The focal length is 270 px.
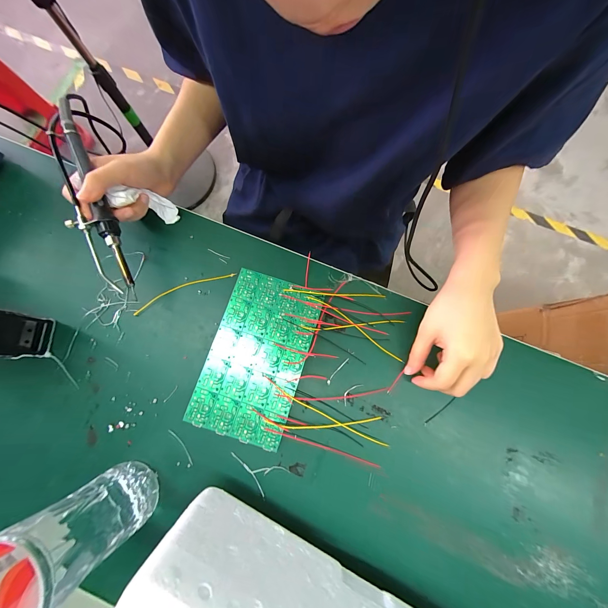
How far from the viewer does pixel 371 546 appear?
0.264 meters

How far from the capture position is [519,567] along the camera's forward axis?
0.266 meters

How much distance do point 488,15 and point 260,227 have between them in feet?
1.228

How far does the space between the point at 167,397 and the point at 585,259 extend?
1.590m

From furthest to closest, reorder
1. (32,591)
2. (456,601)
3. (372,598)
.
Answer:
(456,601) → (372,598) → (32,591)

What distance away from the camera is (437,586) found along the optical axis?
0.840 ft

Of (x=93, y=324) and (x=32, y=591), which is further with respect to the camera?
(x=93, y=324)

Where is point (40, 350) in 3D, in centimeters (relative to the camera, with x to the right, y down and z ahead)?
(-29.5, 5.2, 29.9)

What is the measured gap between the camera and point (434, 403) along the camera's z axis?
296 millimetres

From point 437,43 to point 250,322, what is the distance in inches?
10.99

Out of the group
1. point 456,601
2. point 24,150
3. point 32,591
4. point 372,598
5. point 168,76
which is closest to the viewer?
point 32,591

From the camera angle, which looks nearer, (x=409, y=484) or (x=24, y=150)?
(x=409, y=484)

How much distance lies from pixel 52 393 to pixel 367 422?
34.8 cm

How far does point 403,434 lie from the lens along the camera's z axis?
0.289 metres

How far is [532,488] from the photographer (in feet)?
0.916

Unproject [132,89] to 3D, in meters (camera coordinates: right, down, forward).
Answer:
(-0.827, -1.034, 1.286)

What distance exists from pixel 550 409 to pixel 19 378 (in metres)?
0.589

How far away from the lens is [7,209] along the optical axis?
1.128 feet

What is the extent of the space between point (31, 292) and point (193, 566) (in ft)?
1.299

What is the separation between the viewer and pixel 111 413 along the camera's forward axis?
0.291m

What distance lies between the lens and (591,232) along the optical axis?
47.10 inches

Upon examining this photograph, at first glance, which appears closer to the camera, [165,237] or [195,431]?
[195,431]

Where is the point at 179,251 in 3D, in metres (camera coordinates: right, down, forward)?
(-0.155, -0.066, 0.333)
